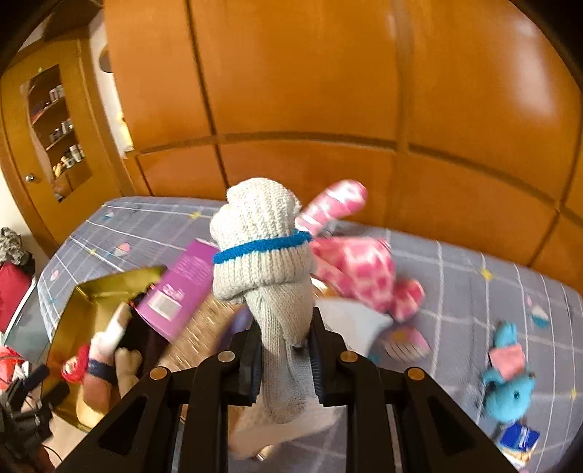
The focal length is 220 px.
(1) Compare the depth of the spot at x=376, y=376 and the spot at x=135, y=239; which is closer to the camera?
(A) the spot at x=376, y=376 (B) the spot at x=135, y=239
Solution: (A) the spot at x=376, y=376
(2) Which is the more distant of the spot at x=324, y=385 and the spot at x=283, y=109?
(A) the spot at x=283, y=109 (B) the spot at x=324, y=385
Solution: (A) the spot at x=283, y=109
(3) How far does the camera sit from the spot at x=316, y=348?
(A) 8.4 cm (B) 2.3 cm (C) 4.4 cm
Solution: (A) 8.4 cm
(4) So how far away from us is the spot at x=122, y=179 in this picture?
(A) 240.8 cm (B) 154.2 cm
Solution: (B) 154.2 cm
(5) How far does the spot at x=426, y=265 lie from the point of view of this shot?
(A) 244.9 cm (B) 124.7 cm (C) 63.5 cm (D) 32.3 cm
Solution: (D) 32.3 cm
